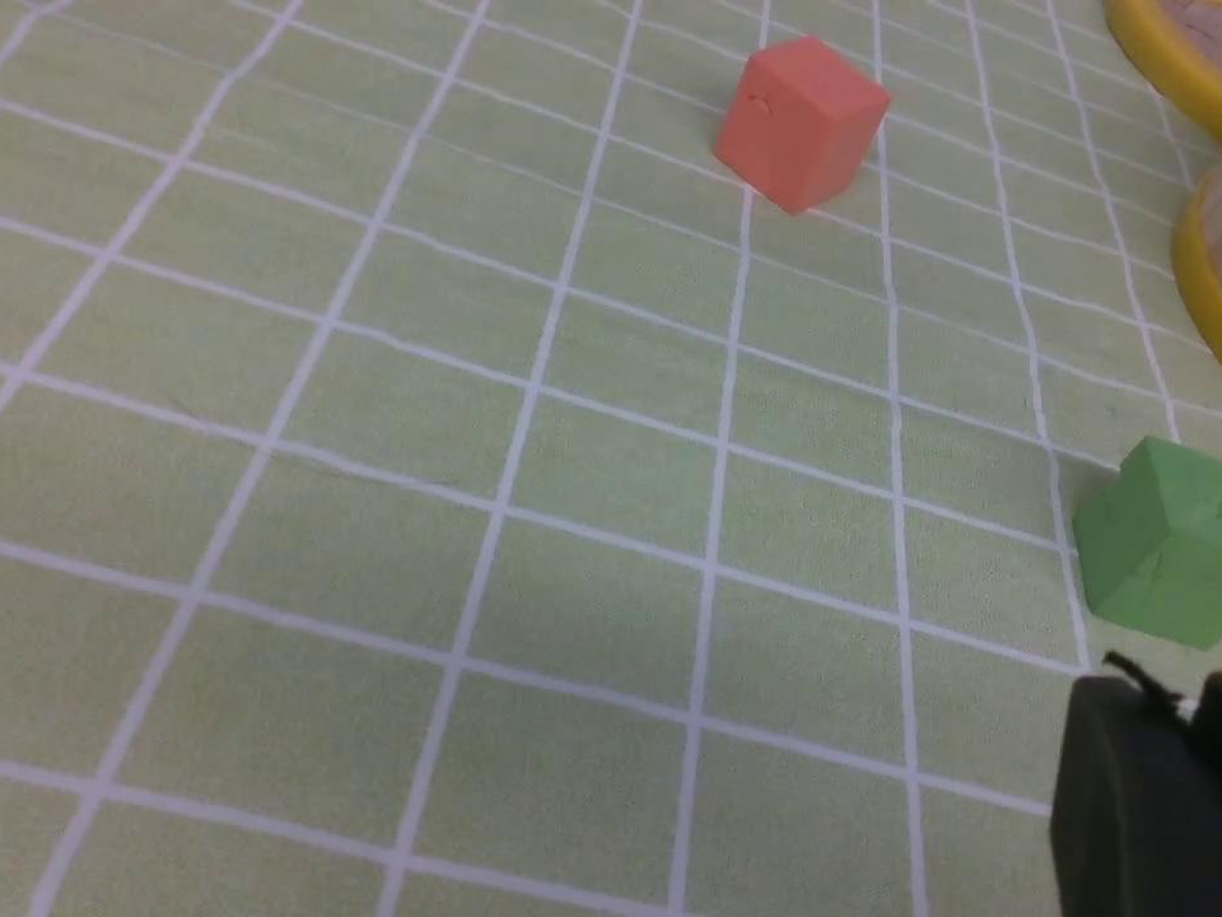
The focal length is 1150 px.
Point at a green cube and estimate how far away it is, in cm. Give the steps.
Position in the image: (1178, 533)
Endpoints: (1153, 635), (1212, 457)
Apparent size = sqrt((1212 - 1153)**2 + (635 - 457)**2) = 188 px
Physical size ~ 4.8 cm
Distance from the camera = focal length * physical size / apparent size = 1150 * 4.8 / 188 = 29.4 cm
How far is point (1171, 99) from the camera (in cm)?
54.2
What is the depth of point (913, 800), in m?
0.236
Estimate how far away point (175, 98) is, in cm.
29.5
